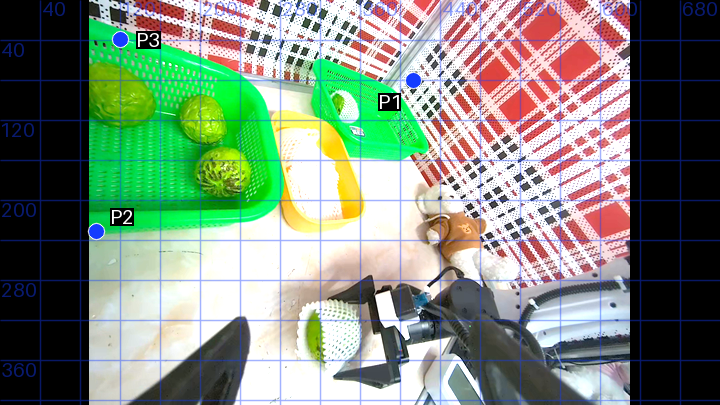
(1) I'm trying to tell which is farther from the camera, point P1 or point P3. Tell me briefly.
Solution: Looking at point P1 and point P3, the one further back is point P1.
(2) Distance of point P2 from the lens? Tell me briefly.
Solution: Point P2 is at a depth of 7.9 in.
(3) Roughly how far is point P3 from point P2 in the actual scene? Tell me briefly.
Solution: The distance of point P3 from point P2 is about 9.9 in.
